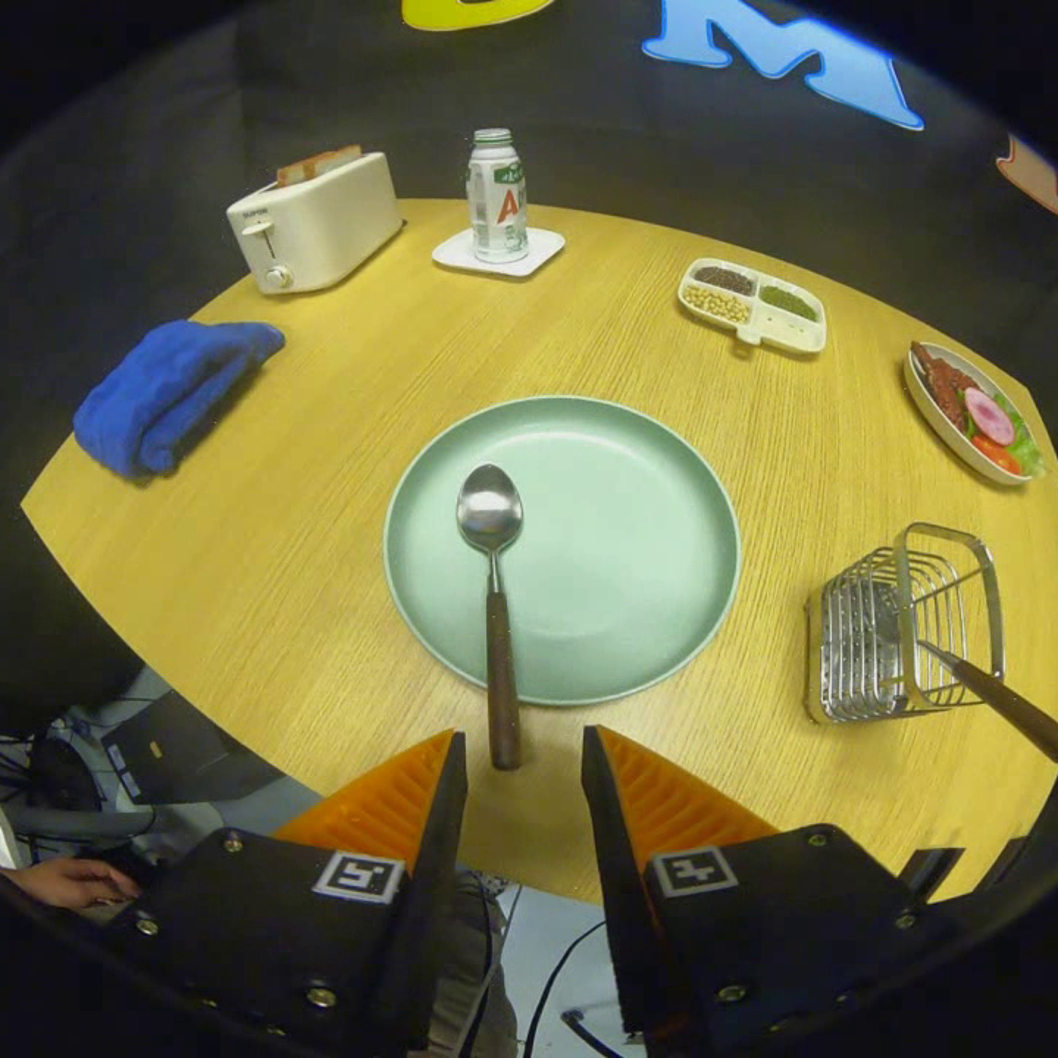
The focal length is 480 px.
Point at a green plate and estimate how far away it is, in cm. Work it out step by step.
Position in the image: (623, 553)
Edges: (384, 551), (739, 551)
Apparent size = 739 - 384 = 355 px
Physical size ~ 20.6 cm
Depth = focal length * physical size / apparent size = 480 * 20.6 / 355 = 27.9 cm
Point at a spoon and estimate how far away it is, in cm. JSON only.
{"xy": [485, 501], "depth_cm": 29.1}
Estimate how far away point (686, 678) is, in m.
0.250
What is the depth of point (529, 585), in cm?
27.9
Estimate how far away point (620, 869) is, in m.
0.075
